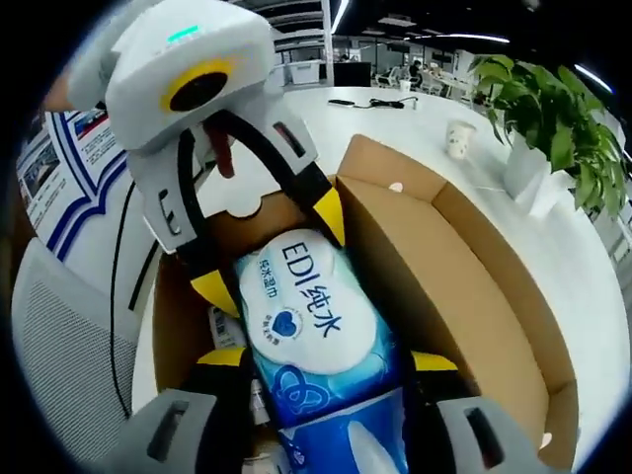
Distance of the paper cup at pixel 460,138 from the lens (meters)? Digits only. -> 0.317
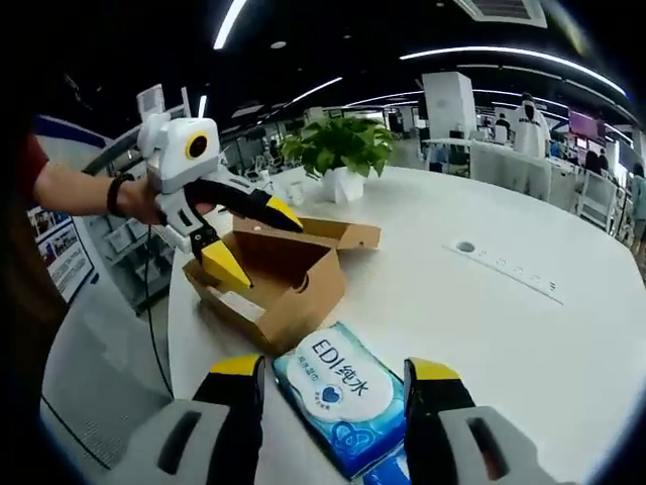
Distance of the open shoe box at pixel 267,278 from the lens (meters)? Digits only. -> 0.418
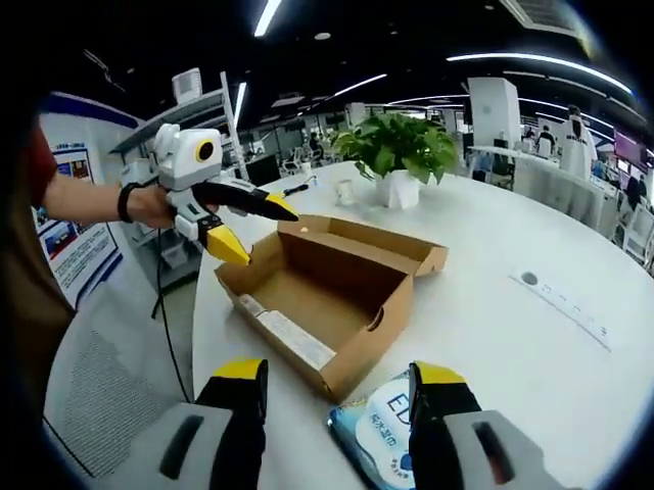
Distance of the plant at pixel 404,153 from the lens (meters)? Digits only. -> 0.518
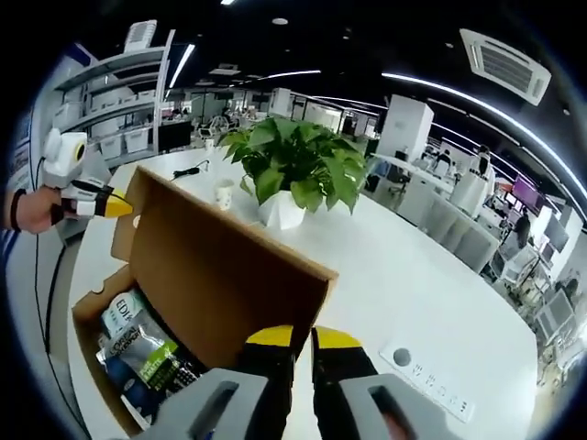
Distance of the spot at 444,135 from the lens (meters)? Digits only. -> 4.366
